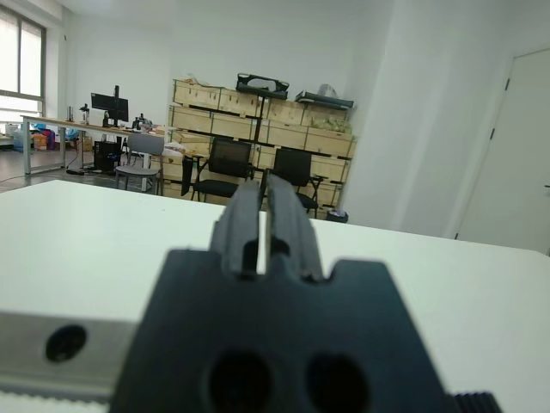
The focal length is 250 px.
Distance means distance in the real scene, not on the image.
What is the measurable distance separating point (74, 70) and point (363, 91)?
3.900 metres

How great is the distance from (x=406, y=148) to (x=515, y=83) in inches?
44.41

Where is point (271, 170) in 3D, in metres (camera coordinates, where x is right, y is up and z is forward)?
(0.122, 0.402, 2.747)

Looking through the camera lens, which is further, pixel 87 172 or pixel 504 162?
pixel 87 172

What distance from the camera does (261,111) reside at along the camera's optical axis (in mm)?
2698

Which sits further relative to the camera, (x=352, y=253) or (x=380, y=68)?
(x=380, y=68)

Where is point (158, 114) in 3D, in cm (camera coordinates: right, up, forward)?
(-144.1, 133.5, 360.8)

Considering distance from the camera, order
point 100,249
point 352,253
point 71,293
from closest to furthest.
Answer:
point 71,293 < point 100,249 < point 352,253

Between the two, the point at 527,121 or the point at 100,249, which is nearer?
the point at 100,249

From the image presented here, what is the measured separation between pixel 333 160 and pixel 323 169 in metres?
0.155

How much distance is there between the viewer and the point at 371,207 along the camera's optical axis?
2.902m

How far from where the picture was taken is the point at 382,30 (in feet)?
8.487

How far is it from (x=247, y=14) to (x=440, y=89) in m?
2.346

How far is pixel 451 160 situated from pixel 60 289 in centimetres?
341.6

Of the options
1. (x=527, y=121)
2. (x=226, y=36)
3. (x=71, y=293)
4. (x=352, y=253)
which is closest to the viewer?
(x=71, y=293)

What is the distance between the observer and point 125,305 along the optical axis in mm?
261

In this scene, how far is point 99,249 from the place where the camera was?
352 millimetres

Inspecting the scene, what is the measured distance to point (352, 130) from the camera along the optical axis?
2.910 meters

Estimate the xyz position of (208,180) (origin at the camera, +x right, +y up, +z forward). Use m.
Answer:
(-0.537, 0.288, 2.645)

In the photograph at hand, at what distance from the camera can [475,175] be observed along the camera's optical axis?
2.707m

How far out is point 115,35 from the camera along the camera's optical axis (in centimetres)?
341.4

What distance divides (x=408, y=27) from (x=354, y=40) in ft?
2.403

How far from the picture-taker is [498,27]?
95.95 inches
